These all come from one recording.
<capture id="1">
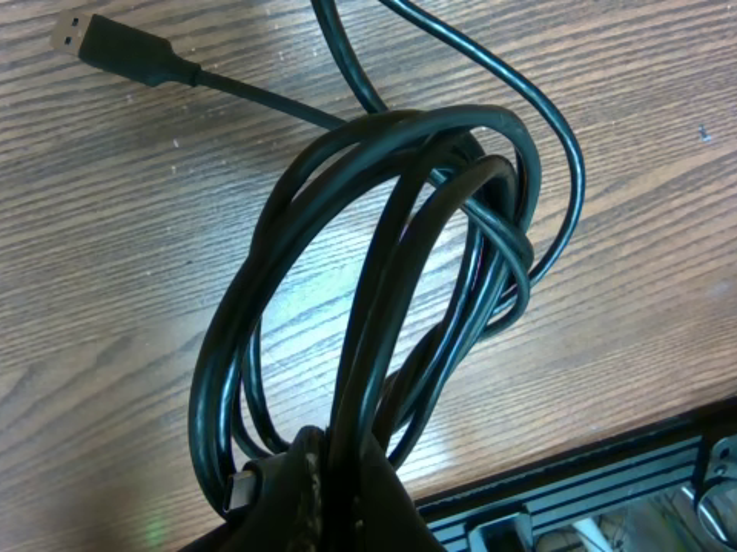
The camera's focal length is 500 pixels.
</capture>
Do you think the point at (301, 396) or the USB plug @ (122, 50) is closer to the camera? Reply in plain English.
Looking at the point at (301, 396) and the USB plug @ (122, 50), the camera sits closer to the USB plug @ (122, 50).
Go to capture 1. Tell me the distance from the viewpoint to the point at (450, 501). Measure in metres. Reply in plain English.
By my estimate, the point at (450, 501) is 0.353 m from the camera.
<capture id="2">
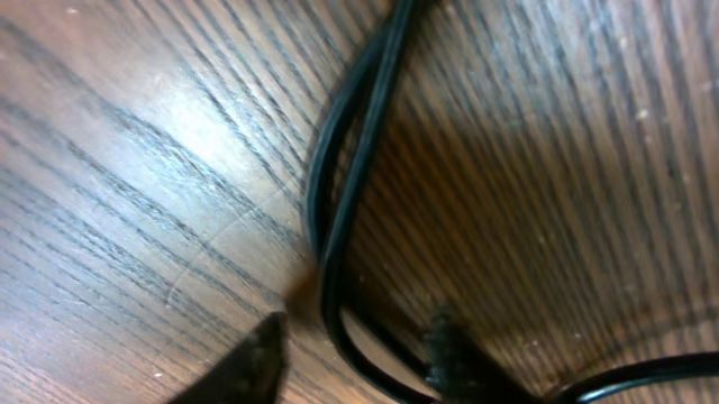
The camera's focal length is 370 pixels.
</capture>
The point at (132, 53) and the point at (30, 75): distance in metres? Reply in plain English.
In the real scene, the point at (132, 53) and the point at (30, 75) are separated by 0.023 m, point to point.
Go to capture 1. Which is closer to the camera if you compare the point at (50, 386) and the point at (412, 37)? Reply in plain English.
When the point at (50, 386) and the point at (412, 37) are compared by distance to the camera, the closer is the point at (412, 37).
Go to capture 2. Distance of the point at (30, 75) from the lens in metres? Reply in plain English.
Looking through the camera, the point at (30, 75) is about 0.071 m away.
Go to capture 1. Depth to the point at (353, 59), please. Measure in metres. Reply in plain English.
The point at (353, 59) is at a depth of 0.189 m.
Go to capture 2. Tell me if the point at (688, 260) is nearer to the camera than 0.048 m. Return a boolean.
False
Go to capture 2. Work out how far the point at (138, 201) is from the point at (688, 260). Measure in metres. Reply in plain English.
A string stretched from the point at (138, 201) to the point at (688, 260) would measure 0.123 m.
